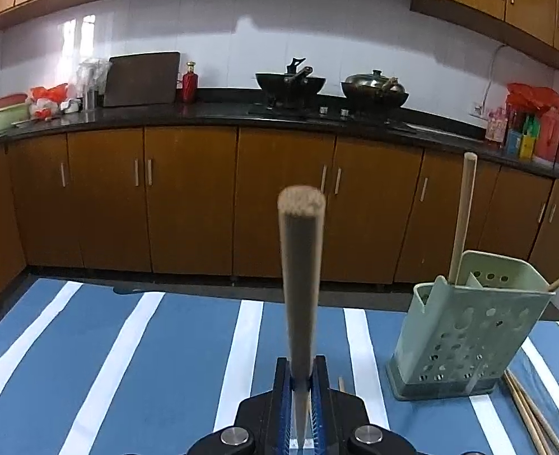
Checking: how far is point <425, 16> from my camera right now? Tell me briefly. Around 157cm.
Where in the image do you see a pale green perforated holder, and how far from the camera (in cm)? <465, 343>, 26cm
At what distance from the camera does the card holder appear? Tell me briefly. I don't see any card holder in this image.
